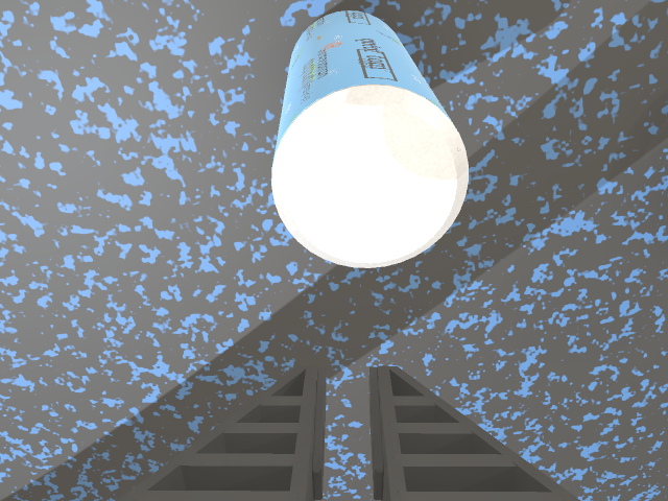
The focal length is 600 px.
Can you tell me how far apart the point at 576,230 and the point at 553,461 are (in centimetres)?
17.8

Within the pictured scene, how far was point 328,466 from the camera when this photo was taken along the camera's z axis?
40.3 cm

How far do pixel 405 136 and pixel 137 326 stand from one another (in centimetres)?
24.2

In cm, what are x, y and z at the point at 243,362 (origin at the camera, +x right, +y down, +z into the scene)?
(-5.4, 6.7, 35.7)

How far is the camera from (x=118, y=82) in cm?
27.5

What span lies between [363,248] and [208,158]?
15.1 centimetres

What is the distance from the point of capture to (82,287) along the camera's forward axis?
329 millimetres

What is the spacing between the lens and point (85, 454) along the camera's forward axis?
1.285 feet

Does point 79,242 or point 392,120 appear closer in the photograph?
point 392,120

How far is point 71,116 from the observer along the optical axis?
282mm

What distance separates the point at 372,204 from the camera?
0.161 meters

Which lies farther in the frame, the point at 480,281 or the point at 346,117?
the point at 480,281

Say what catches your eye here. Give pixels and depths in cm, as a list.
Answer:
- can [364, 147]: 15.3 cm

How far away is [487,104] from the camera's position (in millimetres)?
285

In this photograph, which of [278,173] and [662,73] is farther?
[662,73]

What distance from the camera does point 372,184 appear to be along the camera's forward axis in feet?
0.518

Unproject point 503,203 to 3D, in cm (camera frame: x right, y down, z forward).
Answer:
(8.7, -2.4, 31.0)

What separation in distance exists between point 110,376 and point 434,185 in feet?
0.897
